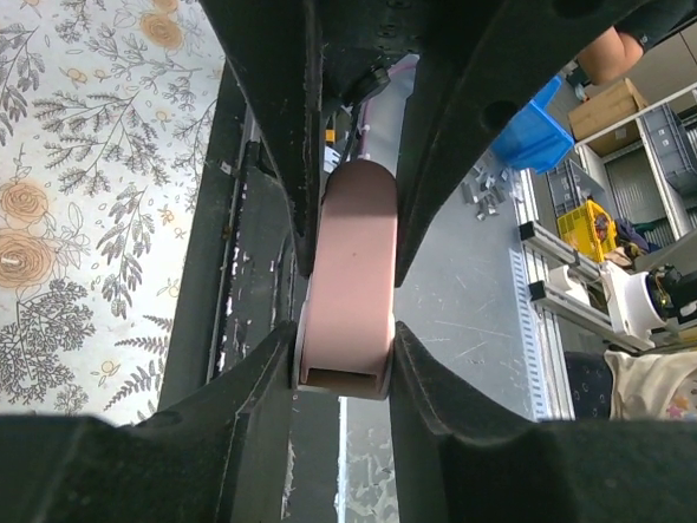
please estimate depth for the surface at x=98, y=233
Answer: 33.5 cm
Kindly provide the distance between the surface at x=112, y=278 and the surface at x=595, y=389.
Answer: 91.2 cm
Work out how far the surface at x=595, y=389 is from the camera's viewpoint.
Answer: 90.5 cm
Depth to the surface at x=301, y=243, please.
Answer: 14.5 cm
